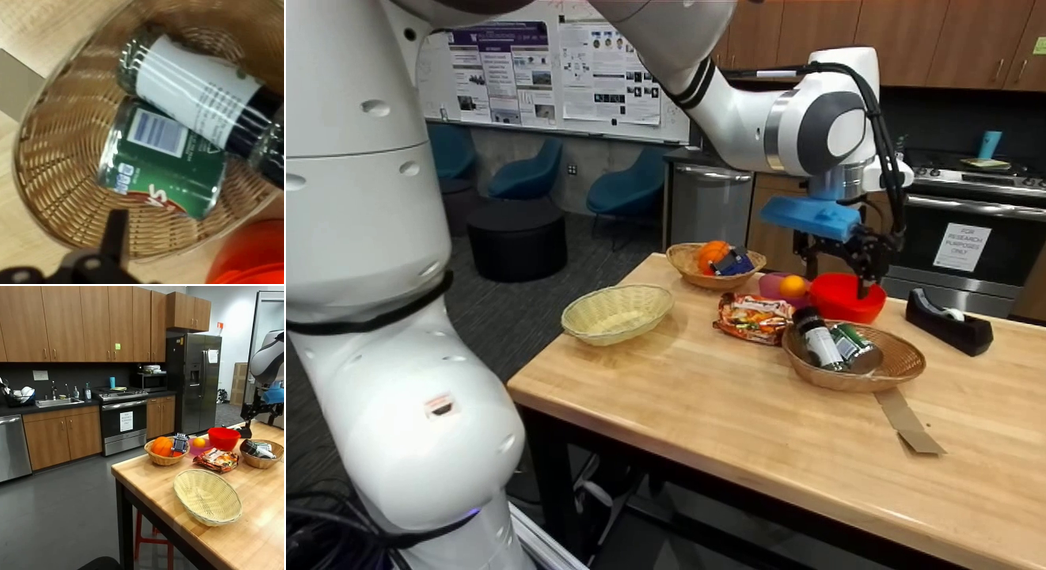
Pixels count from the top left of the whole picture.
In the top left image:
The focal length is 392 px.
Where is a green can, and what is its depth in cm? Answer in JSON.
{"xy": [165, 162], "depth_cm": 23.5}
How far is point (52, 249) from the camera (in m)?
0.38
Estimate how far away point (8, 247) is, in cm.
38.3
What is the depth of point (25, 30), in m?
0.27
